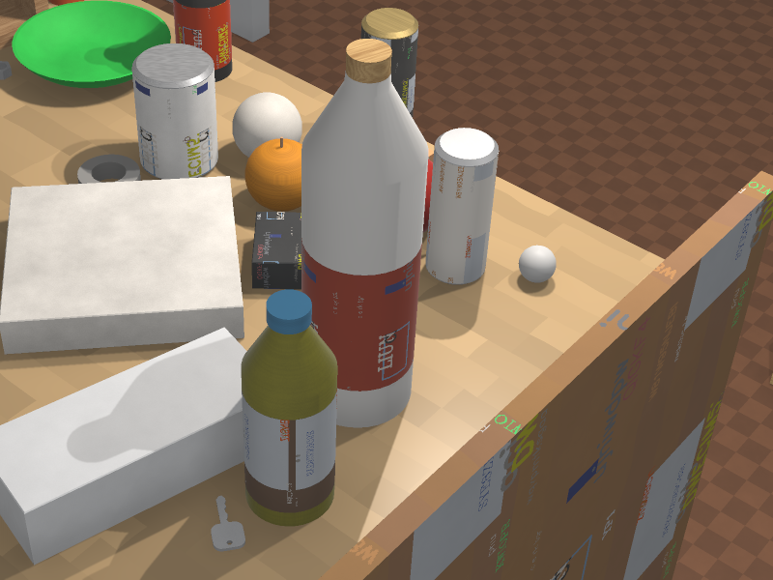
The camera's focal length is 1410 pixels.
[request] Compared with the bottle at (365, 235), is the can at (176, 111) farther from the camera? Yes or no?
[reply] Yes
[request] how much further back is the bowl at (88, 42) compared to the point at (297, 508)
[reply] Roughly 0.493 m
[request] Check which of the point at (360, 391) and the point at (192, 178) is farther from the camera.
[reply] The point at (192, 178)
[request] Between the bottle at (365, 235) and the can at (176, 111), how far is it?
[reply] Roughly 0.369 m
[request] What's the distance from my viewpoint to the box at (120, 265)?
[reply] Roughly 1.172 m
